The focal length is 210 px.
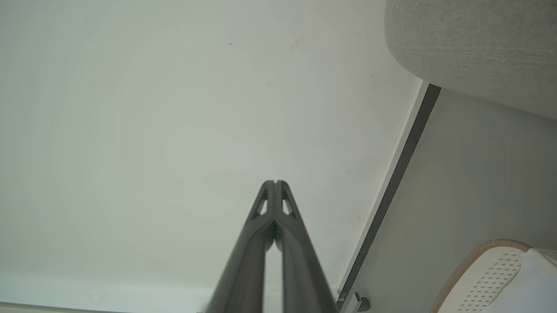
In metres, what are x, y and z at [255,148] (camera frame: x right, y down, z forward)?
(-0.071, -0.078, 0.659)

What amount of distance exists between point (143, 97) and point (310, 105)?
456 millimetres

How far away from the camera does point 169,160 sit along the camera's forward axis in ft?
2.19

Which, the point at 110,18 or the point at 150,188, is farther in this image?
the point at 150,188

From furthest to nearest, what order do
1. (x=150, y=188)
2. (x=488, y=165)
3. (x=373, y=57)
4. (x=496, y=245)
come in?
(x=150, y=188) → (x=373, y=57) → (x=488, y=165) → (x=496, y=245)

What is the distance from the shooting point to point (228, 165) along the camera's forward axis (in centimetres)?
68.6

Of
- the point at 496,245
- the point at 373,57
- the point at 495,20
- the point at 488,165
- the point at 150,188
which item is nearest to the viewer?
the point at 495,20

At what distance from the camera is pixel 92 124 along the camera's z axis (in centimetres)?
59.6

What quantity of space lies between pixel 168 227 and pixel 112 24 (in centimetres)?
65.0

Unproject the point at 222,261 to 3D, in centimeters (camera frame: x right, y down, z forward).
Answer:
(-24.2, 37.9, 91.5)

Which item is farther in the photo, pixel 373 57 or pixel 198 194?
pixel 198 194

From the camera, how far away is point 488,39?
6.45 inches

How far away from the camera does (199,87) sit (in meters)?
0.56

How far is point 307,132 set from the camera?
2.098 feet

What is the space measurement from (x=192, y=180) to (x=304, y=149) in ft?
1.25

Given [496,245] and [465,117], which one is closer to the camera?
[496,245]

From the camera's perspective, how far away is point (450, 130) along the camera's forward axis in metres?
0.56

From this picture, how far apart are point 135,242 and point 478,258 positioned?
1041mm

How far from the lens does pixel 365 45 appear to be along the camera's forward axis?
52.9 centimetres

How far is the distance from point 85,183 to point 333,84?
2.781 ft

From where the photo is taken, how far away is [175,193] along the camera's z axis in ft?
2.39

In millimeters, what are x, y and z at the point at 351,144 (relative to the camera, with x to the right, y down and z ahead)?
(230, -92, 666)

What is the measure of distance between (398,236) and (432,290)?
7.67 inches
